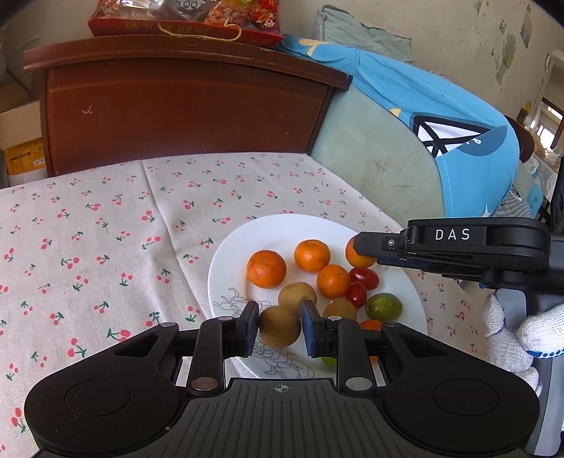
Operator: For a two-finger grasp, how wide is the orange seen at (x=312, y=255)? Tell me briefly.
Robot: Best guess: 32 millimeters.
Operator: For my depth test, please say which of the cherry-print cloth seen at (x=106, y=253) and the white plate seen at (x=277, y=233) is the farther object. Tell me briefly.
Robot: Farther: the white plate
